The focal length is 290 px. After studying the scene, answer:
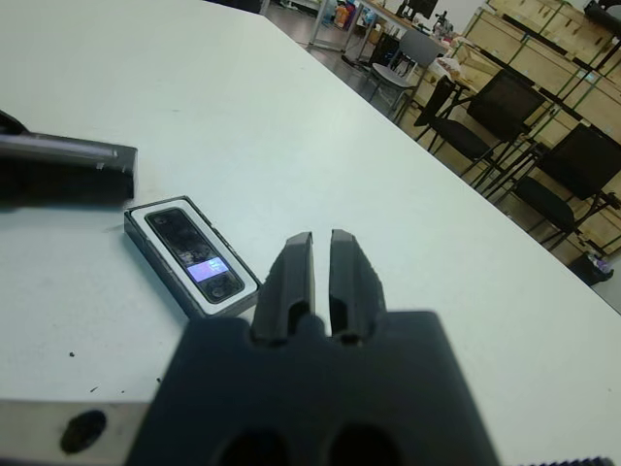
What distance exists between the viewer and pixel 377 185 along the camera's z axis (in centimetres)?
43.8

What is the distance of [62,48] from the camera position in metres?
0.333

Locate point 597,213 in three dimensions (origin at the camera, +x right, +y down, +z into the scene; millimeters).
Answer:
(1948, -254, 1987)

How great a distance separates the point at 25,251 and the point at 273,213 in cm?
18.7

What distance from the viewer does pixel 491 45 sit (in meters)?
2.333

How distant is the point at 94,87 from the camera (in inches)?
12.19

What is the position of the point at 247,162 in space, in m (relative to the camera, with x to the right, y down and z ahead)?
(-0.085, -0.102, 0.337)

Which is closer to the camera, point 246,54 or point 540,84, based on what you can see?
point 246,54

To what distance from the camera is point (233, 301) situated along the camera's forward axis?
0.636ft

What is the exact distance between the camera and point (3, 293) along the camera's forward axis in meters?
0.158

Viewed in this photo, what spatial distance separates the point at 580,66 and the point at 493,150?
755 millimetres

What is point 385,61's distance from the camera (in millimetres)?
3407

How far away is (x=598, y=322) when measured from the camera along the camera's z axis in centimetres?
45.2

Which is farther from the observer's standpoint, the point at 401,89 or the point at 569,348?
the point at 401,89

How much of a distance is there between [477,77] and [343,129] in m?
2.601

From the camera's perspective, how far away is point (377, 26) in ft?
12.082

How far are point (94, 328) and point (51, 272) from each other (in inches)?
1.90

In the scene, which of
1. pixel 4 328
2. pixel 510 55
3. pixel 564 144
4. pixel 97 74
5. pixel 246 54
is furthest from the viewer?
pixel 510 55

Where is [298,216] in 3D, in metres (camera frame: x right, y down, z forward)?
(-0.024, -0.035, 0.312)

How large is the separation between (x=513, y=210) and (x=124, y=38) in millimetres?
2586

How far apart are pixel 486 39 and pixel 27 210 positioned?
3.174 metres

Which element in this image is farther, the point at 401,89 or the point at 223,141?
the point at 401,89

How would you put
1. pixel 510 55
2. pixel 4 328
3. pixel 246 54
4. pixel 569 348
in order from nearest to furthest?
pixel 4 328 → pixel 569 348 → pixel 246 54 → pixel 510 55
